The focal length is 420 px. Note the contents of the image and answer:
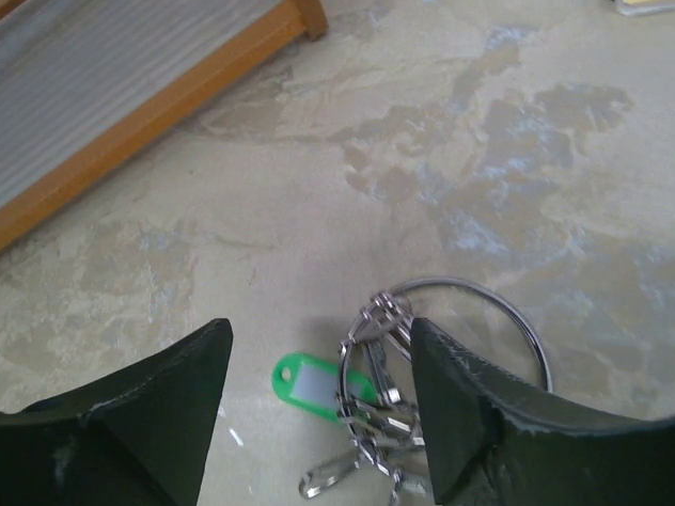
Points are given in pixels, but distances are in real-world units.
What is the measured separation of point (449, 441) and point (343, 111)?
165 mm

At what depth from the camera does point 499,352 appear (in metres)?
0.17

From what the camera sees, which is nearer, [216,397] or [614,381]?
[216,397]

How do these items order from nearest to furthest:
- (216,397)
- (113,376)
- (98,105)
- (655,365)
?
(113,376) < (216,397) < (655,365) < (98,105)

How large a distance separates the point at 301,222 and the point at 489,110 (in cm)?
10.2

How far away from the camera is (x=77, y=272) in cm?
23.3

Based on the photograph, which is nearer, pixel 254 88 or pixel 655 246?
pixel 655 246

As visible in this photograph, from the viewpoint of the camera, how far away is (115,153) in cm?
21.7

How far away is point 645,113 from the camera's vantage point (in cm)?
17.2

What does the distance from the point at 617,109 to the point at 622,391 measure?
0.383 feet

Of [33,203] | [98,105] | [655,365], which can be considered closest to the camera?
[655,365]

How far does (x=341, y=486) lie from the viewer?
0.17 m

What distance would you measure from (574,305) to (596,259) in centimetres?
2.1

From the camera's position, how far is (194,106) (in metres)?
0.22

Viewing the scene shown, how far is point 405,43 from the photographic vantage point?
21.2 cm

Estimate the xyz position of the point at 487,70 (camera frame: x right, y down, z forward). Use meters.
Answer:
(0.071, -0.086, 0.196)

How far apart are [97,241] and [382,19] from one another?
0.20 m

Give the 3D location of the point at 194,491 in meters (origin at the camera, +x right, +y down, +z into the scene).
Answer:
(-0.038, 0.064, 0.110)

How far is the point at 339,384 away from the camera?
0.577 feet

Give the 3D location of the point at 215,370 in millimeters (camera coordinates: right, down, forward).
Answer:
(-38, 36, 128)

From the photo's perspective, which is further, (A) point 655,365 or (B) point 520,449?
(A) point 655,365

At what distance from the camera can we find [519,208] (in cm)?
17.7

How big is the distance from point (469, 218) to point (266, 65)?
0.14 m
